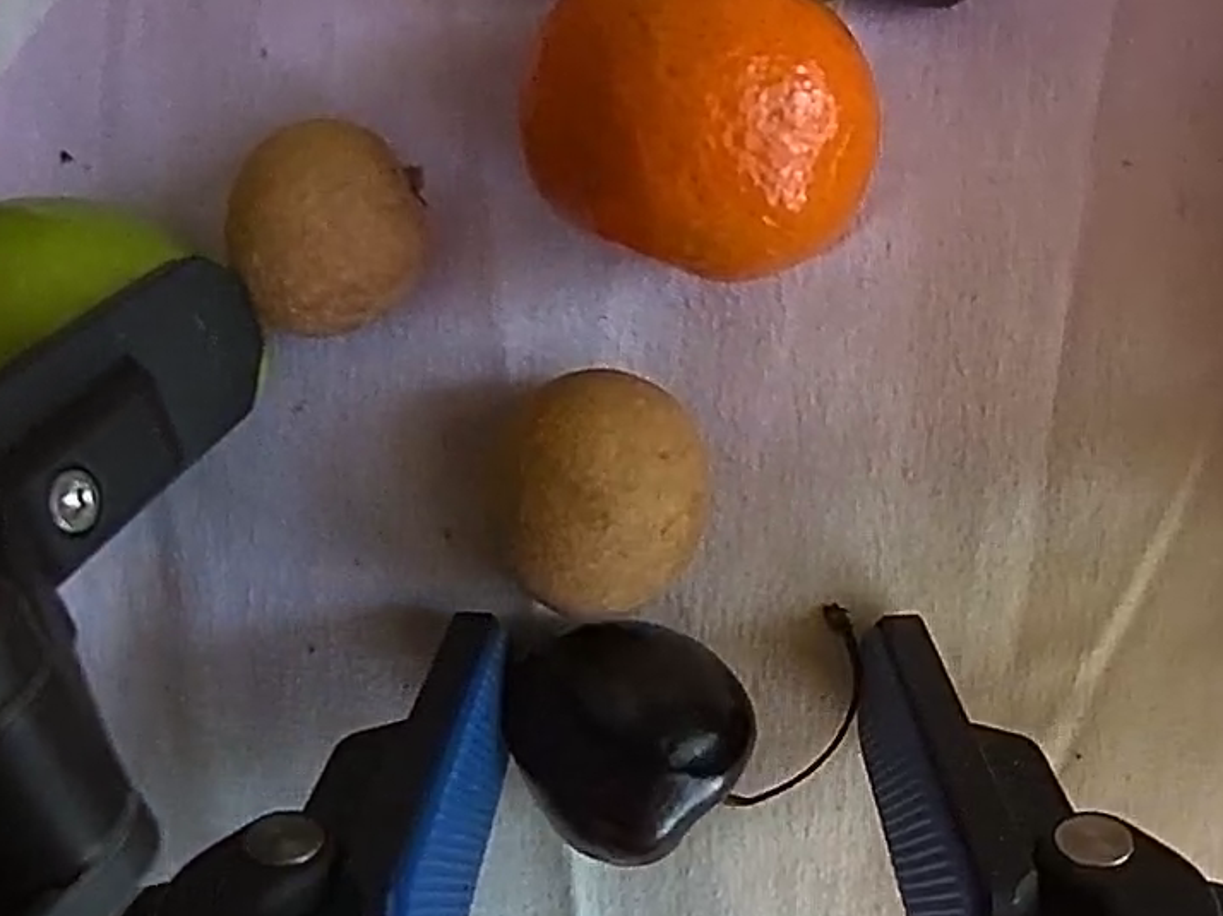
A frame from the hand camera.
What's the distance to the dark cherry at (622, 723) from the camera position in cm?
11.0 centimetres

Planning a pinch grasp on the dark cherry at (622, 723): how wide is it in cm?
2.8 centimetres

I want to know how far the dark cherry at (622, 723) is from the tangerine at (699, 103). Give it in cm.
6.5 centimetres

